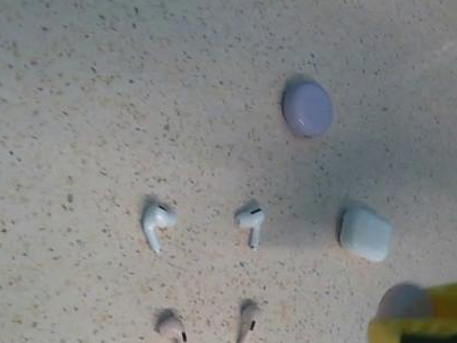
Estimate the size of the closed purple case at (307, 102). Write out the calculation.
Actual size ≈ 4.7 cm
Endpoints: (307, 82), (307, 137)
Size in the image = 137 - 82 = 55 px
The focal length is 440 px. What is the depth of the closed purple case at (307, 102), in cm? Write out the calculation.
Depth = focal length · actual size / size in the image = 440 · 4.7 / 55 = 37.6 cm
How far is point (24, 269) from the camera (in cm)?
25.6
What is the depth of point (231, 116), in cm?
35.1
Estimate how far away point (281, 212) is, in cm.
37.4
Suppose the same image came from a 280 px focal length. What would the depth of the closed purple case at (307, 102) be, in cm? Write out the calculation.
Depth = focal length · actual size / size in the image = 280 · 4.7 / 55 = 23.9 cm
